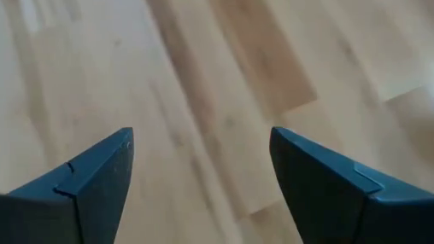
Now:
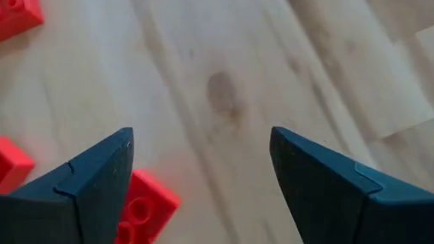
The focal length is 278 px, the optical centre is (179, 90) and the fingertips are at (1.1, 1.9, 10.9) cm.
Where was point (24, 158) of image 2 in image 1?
out of view
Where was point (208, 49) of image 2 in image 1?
[92, 118]
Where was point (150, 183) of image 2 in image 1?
out of view
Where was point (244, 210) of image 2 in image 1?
out of view
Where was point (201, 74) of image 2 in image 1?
[82, 144]
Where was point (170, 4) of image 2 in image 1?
[60, 68]
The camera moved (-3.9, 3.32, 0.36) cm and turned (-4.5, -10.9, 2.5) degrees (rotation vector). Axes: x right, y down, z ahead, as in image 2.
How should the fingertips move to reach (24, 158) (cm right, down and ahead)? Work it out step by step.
In image 1: out of view, so can't triangulate
Estimated depth ~ 17.7 cm
Right of the camera = (x - centre x) * depth / focal length = (24 - 179) * 17.7 / 278 = -9.9 cm
Down from the camera = (y - centre y) * depth / focal length = (158 - 90) * 17.7 / 278 = 4.3 cm
From the fingertips = (right, down, depth) - fingertips = (-9.9, 4.3, 17.7) - (1.1, 1.9, 10.9) = (-11.0, 2.4, 6.8) cm
Between the fingers? no
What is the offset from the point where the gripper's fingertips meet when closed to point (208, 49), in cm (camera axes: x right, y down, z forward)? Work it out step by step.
In image 1: (92, 118)
Lens distortion: small
Corrected for the turn = (92, 118) rotated by (4.5, 10.9, -2.5) degrees = (148, 98)
Parallax in x = 148 - 208 = -60 px
Pixels from centre = 148 - 179 = -31 px
Depth = (focal length * move right - pixels from centre * move ahead) / parallax = (278 * (-3.9) - (-31) * 0.36) / (-60) = (-1084.2 - (-11.16)) / (-60) = -1073.04 / (-60) = 17.9 cm
Right of the camera = (x - centre x) * depth / focal length = (208 - 179) * 17.9 / 278 = 1.9 cm
Down from the camera = (y - centre y) * depth / focal length = (49 - 90) * 17.9 / 278 = -2.6 cm
From the fingertips = (right, down, depth) - fingertips = (1.9, -2.6, 17.9) - (1.1, 1.9, 10.9) = (0.8, -4.5, 7.0) cm
Between the fingers? no
